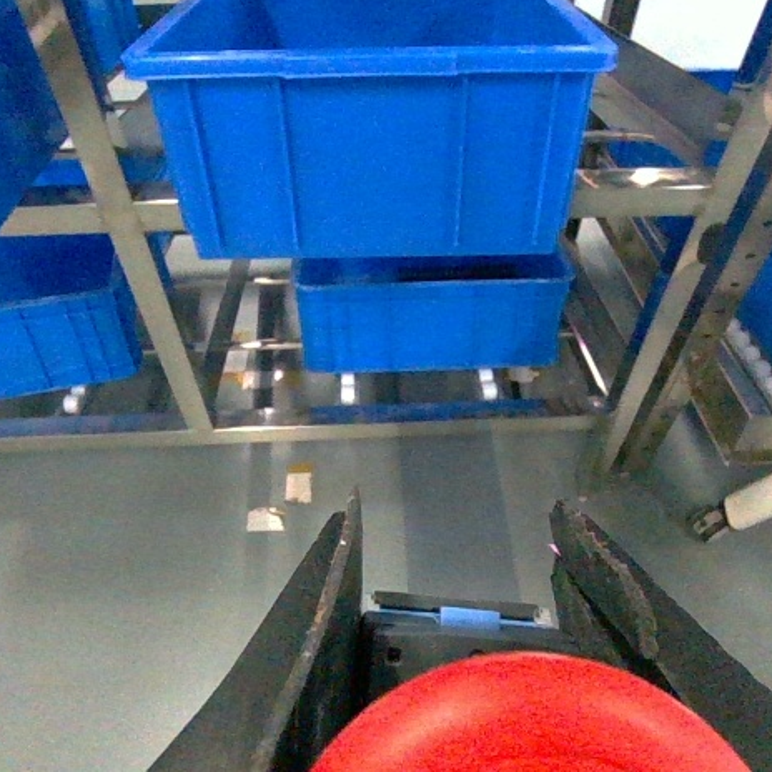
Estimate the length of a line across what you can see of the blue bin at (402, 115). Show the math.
Actual size: about 32.1 cm
Opposite edges: (157, 115), (584, 115)
Size in pixels = 584 - 157 = 427 px
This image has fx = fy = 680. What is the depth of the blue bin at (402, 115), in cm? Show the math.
Depth = focal length * actual size / size in pixels = 680 * 32.1 / 427 = 51.1 cm
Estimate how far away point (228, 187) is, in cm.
53.6
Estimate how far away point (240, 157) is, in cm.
51.9
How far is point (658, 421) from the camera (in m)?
1.123
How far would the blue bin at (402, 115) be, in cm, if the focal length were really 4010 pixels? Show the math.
Depth = focal length * actual size / size in pixels = 4010 * 32.1 / 427 = 301.5 cm
